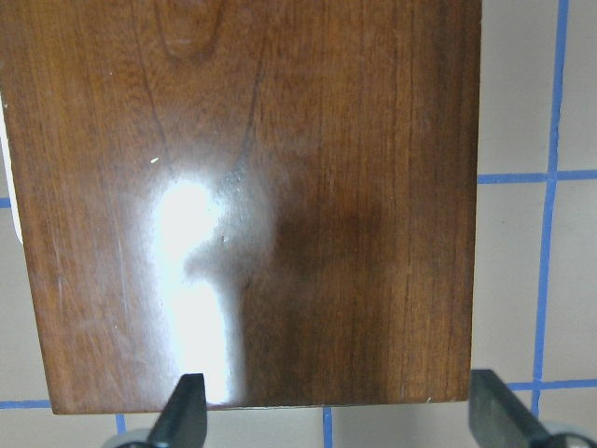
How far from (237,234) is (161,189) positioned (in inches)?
1.92

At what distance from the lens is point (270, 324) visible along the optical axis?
0.844ft

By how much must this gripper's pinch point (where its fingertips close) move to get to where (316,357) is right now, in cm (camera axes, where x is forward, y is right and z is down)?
(10.1, -0.3, 2.2)

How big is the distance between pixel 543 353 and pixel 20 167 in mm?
529

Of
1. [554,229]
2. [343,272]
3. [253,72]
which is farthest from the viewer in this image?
[554,229]

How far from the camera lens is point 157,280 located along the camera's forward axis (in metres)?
0.252

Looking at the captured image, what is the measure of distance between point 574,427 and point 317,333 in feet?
1.422

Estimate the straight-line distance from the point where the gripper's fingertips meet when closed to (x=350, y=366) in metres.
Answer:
0.107

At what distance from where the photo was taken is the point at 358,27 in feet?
0.743

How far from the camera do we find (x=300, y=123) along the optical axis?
23.6 cm

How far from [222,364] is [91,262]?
97 mm

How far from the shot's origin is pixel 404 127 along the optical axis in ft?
0.775

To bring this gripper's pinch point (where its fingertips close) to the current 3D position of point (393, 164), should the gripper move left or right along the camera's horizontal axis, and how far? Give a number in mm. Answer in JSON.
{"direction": "right", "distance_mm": 39}

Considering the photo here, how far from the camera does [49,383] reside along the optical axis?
0.867 ft

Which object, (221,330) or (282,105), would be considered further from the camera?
(221,330)

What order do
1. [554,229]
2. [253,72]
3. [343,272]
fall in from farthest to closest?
[554,229] > [343,272] > [253,72]

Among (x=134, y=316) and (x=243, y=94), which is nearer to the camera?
(x=243, y=94)

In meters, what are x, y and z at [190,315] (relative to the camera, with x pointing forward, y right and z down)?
(0.256, -0.065, 0.053)

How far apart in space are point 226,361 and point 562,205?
15.44 inches

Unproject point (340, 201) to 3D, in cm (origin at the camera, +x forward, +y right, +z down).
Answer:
(24.4, 2.2, -1.4)

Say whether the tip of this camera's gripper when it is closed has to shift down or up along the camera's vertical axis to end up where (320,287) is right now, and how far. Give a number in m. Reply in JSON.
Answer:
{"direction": "up", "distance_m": 0.022}

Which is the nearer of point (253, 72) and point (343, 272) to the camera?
point (253, 72)

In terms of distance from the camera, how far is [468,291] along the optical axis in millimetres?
254

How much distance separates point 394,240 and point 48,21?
0.220m

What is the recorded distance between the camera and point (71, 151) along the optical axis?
23.8cm

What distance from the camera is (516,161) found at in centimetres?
44.9

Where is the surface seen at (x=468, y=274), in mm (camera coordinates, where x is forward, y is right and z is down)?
(252, 98, 29)
